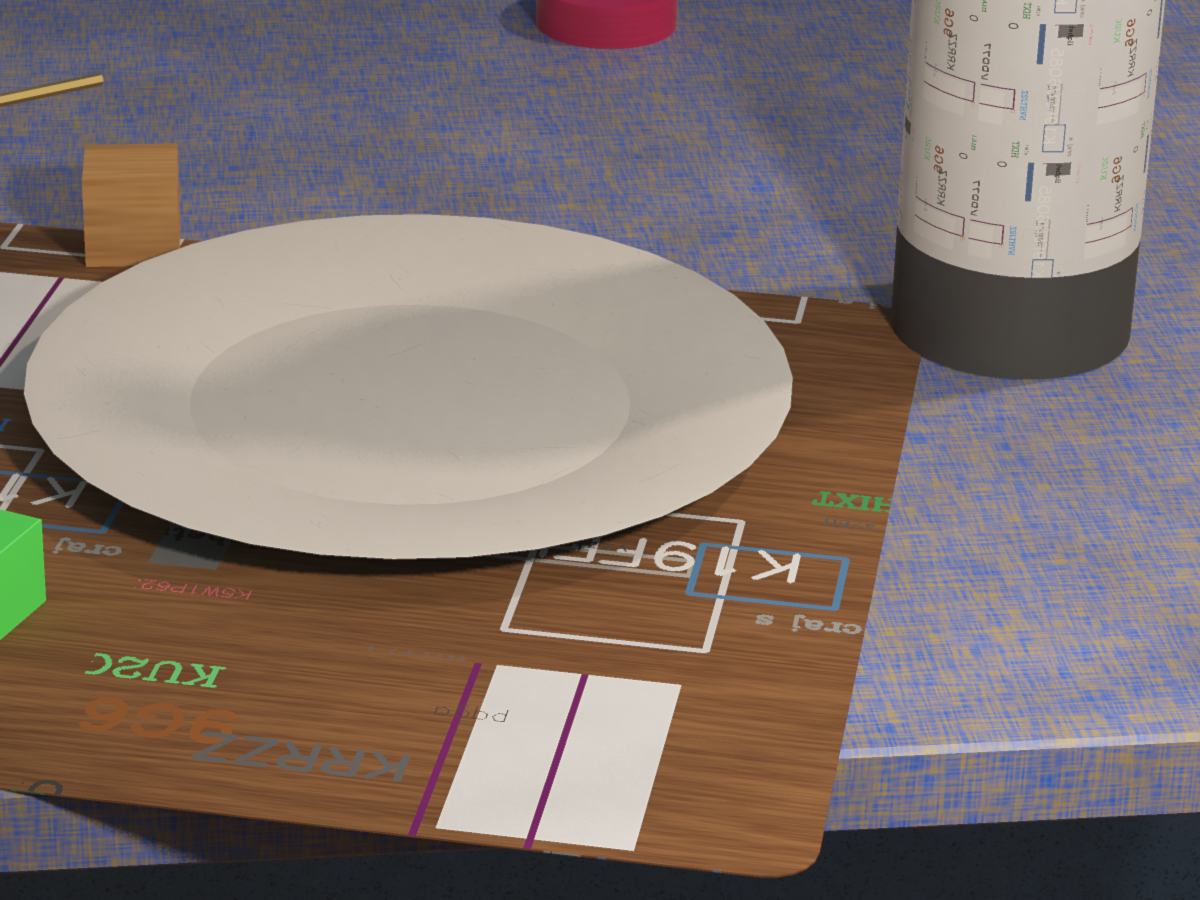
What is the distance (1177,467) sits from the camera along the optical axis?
1.23 m

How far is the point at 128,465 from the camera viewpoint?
1.19 metres

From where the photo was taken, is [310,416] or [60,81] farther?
[60,81]

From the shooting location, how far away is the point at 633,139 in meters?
1.48

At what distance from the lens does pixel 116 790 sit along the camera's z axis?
103.8 centimetres

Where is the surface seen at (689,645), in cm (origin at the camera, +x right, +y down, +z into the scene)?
(2.8, 6.1, 111.7)

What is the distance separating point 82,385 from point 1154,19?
0.39m

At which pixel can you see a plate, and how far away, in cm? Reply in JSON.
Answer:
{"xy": [408, 386], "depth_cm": 126.1}

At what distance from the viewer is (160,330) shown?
128.2cm

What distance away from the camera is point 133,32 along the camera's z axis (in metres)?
1.57

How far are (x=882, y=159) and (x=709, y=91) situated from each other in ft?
0.32

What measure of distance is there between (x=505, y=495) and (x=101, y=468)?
133mm

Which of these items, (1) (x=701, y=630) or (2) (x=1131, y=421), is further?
(2) (x=1131, y=421)

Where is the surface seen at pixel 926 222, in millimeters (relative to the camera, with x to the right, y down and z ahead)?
(116, -81, 1279)

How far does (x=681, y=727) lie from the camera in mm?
1075

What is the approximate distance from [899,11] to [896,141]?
150 millimetres

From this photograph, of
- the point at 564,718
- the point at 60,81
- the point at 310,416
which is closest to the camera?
the point at 564,718

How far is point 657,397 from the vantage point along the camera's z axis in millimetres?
1252
